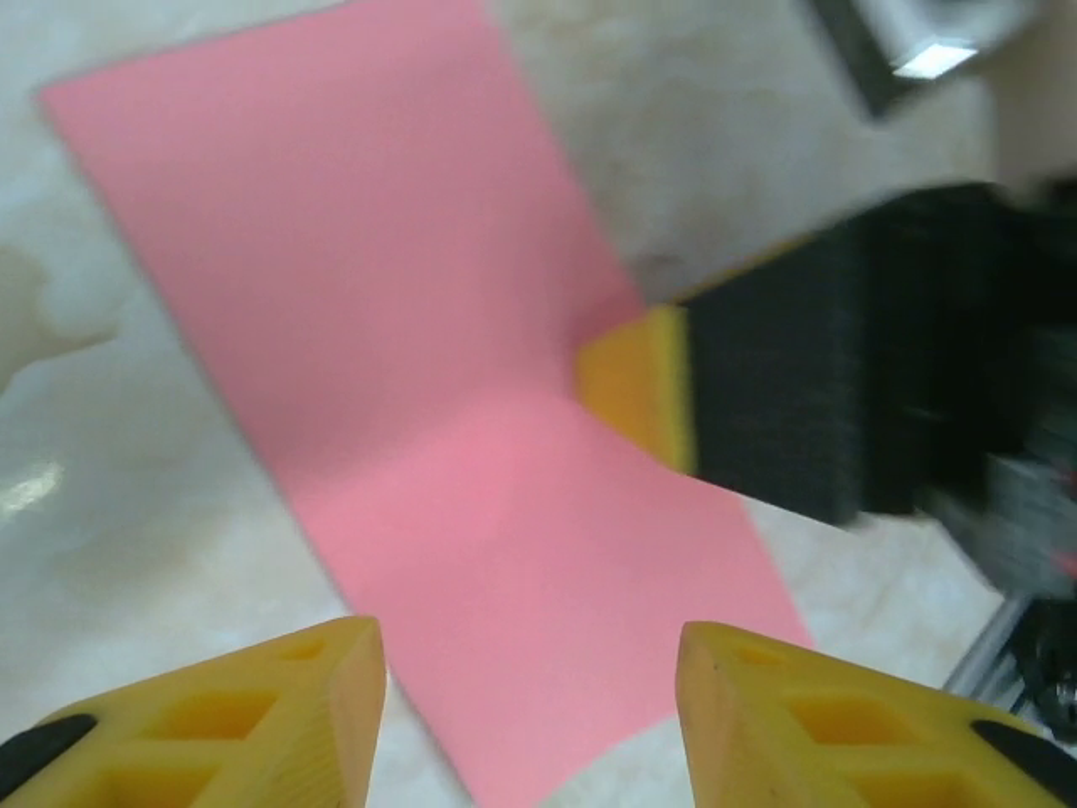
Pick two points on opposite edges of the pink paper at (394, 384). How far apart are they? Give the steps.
True span ≈ 10.6 cm
Edge pixels: (264, 462), (612, 254)
Span in the image = √((612 - 264)² + (462 - 254)²) = 405 px
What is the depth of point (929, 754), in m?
0.06
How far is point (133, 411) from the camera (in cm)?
13.2
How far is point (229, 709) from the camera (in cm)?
7.2
